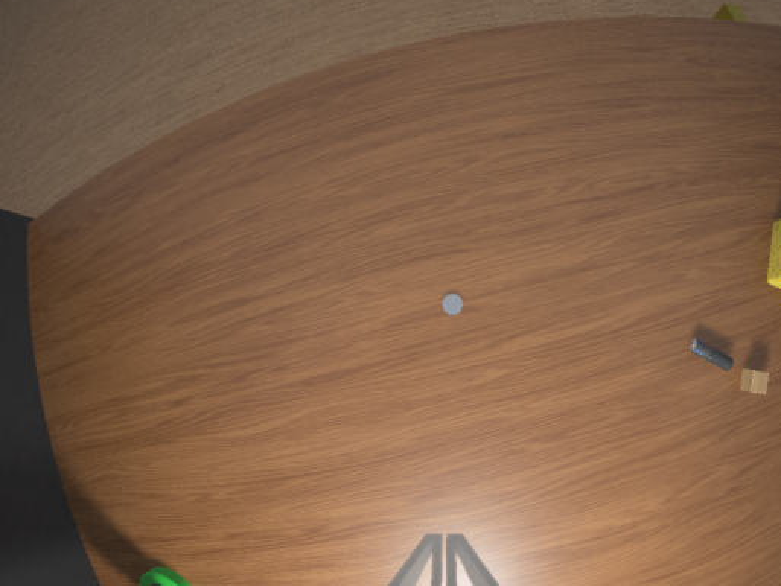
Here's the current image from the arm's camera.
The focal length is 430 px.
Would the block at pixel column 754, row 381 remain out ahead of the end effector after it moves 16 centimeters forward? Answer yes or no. Yes.
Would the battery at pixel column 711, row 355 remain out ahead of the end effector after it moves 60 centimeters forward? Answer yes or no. No.
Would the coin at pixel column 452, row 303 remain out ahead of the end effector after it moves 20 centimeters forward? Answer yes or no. Yes.
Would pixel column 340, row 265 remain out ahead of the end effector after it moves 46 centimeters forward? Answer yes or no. No.
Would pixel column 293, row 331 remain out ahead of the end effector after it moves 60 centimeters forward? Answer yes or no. No.
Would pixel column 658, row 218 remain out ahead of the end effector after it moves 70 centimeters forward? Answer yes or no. No.
